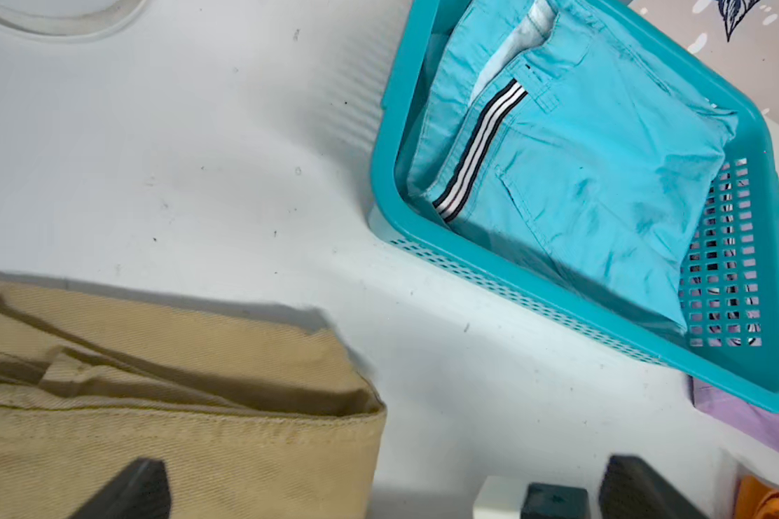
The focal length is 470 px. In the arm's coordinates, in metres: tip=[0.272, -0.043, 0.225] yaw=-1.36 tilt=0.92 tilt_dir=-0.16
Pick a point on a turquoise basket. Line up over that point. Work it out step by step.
Turquoise basket: at (735, 350)
Going straight down, the gripper lands at: (239, 432)
Gap right in the picture ≈ 0.358 m
Gap up in the picture ≈ 0.048 m
Picture right, in the arm's axes = (cos(yaw), sin(yaw)) = (cos(-1.36), sin(-1.36)) = (0.209, -0.978)
Picture up, in the arm's axes = (-sin(yaw), cos(yaw)) = (0.978, 0.209)
Move = gap right · picture right + gap up · picture up = 0.358 · (0.209, -0.978) + 0.048 · (0.978, 0.209) = (0.122, -0.340) m
Target = tip + move = (0.272, -0.043) + (0.122, -0.340) = (0.394, -0.383) m
Distance to move = √(0.122² + (-0.340)²) = 0.361 m
Lined up to begin with (within 0.02 m)? 0.361 ≥ 0.02, so no
